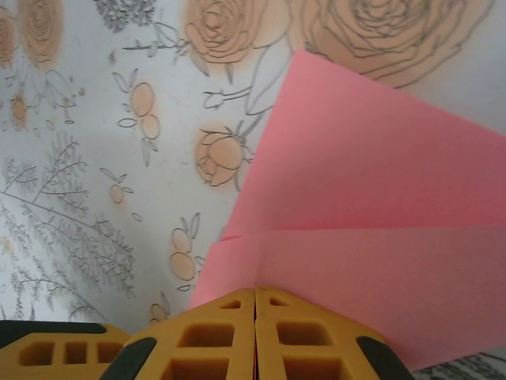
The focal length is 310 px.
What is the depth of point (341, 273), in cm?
7.4
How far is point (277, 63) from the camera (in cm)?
7.9
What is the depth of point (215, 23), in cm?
8.7
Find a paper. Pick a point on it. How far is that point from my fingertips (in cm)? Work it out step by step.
Where the fingertips would meet: pixel (255, 303), depth ≈ 9.4 cm
Paper: pixel (353, 154), depth ≈ 6.9 cm
Forward = object depth - fingertip depth = 6.9 - 9.4 = -2.5 cm
Right of the fingertips ≈ 2.2 cm
Down from the fingertips ≈ -4.2 cm
Straight-line distance = sqrt(forward^2 + right^2 + down^2) = sqrt((-2.5)^2 + 2.2^2 + (-4.2)^2) = 5.4 cm
